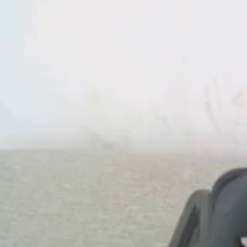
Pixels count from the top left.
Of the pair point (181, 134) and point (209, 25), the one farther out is point (181, 134).
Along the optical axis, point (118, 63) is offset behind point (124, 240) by 18.7 cm.
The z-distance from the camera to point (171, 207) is 31.1 cm.
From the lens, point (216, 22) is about 40.3 cm away.
